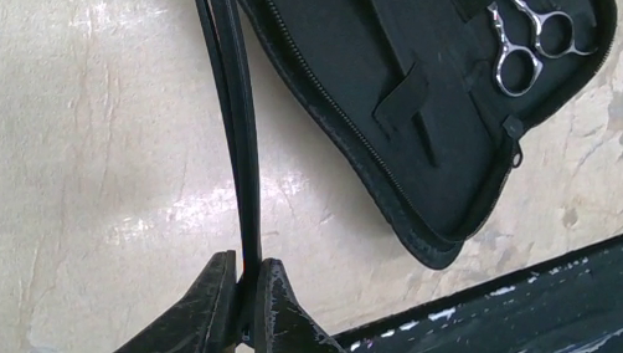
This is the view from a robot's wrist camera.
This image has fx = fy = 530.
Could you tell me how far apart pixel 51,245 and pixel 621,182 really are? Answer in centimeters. approximately 34.4 centimeters
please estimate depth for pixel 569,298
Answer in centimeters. approximately 35.4 centimeters
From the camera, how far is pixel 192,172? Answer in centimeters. approximately 22.7 centimeters
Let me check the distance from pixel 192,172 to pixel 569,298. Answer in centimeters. approximately 26.4 centimeters
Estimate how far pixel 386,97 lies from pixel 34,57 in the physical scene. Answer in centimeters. approximately 14.6 centimeters
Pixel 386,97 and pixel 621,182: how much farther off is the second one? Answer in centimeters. approximately 11.8 centimeters
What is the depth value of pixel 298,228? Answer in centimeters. approximately 25.6 centimeters
